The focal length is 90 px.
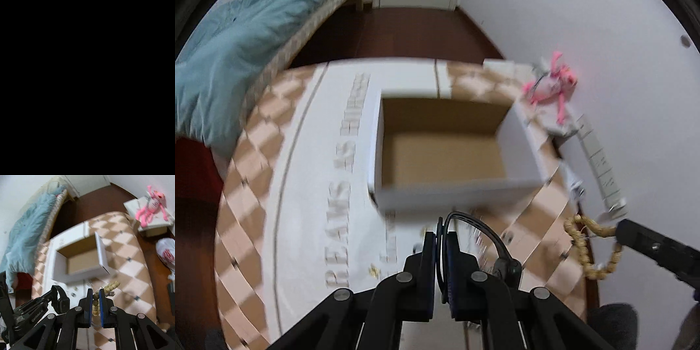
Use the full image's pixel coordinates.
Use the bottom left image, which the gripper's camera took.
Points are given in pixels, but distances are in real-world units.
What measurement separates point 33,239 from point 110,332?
0.742 metres

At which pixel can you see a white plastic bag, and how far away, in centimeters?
(171, 255), 37.3 centimeters

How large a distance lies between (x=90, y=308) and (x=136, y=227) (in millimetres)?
473

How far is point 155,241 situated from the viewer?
0.617 meters

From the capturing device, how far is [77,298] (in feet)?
0.938

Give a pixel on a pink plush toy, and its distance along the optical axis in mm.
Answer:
(149, 209), 516 mm

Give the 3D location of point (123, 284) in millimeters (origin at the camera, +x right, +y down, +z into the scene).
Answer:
(104, 62, 234)

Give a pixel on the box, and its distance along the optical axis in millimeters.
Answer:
[80,259], 345 millimeters

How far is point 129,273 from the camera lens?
0.783ft

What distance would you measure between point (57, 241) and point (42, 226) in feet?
1.302

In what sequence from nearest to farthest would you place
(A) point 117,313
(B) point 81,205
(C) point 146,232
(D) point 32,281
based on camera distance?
(A) point 117,313, (C) point 146,232, (D) point 32,281, (B) point 81,205

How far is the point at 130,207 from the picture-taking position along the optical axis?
2.193ft

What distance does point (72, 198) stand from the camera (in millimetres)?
1842

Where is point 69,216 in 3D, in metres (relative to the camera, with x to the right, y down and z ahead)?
(-0.352, -0.887, 1.537)

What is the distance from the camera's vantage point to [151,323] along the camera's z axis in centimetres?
4.2

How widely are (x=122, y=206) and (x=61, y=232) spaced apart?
1038mm

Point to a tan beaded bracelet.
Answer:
(96, 304)

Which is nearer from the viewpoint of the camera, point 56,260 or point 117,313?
point 117,313

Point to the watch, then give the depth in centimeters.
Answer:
(61, 303), 17.3 centimeters

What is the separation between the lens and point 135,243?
26.5cm

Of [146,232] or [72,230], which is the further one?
[146,232]

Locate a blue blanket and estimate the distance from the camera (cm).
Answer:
[28, 231], 60.1 cm

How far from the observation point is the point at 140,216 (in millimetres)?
575
